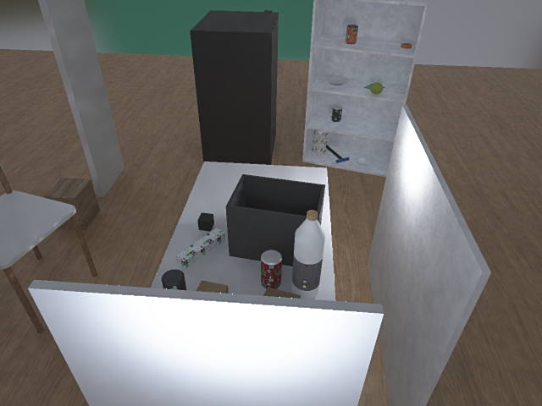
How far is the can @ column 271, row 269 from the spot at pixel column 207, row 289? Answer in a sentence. They're about 0.21 m apart.
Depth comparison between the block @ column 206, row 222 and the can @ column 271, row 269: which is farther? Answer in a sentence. I'd go with the block.
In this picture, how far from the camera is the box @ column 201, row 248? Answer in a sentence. It's roughly 1.37 m from the lens.
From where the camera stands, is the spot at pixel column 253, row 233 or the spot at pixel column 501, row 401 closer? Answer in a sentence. The nearer one is the spot at pixel column 253, row 233.
